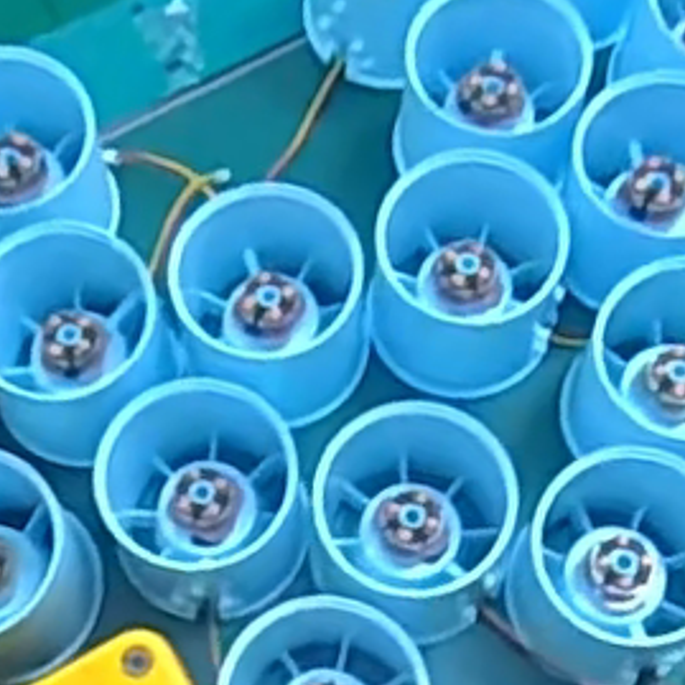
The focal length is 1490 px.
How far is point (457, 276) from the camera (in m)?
0.398
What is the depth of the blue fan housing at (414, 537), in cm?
40.6
